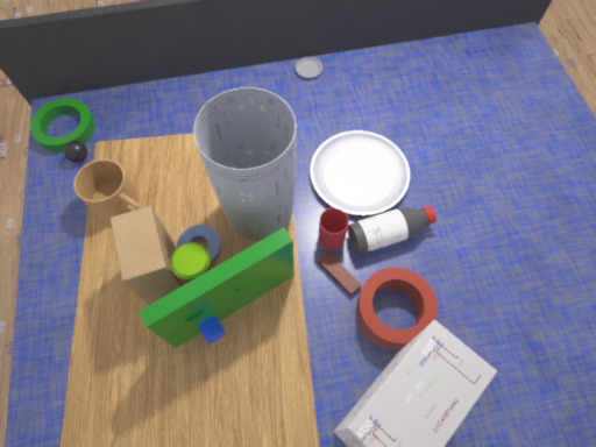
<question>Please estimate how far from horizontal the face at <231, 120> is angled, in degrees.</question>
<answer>89 degrees.</answer>
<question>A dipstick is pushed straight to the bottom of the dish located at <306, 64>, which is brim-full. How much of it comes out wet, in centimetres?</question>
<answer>0.7 cm.</answer>
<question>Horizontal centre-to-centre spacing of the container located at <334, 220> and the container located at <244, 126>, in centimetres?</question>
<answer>13.3 cm.</answer>
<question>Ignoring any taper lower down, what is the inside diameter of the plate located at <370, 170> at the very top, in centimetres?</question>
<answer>16.9 cm.</answer>
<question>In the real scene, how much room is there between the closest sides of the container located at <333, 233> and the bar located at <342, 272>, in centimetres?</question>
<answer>0.7 cm.</answer>
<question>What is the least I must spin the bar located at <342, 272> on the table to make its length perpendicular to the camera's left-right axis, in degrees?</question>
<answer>41 degrees.</answer>
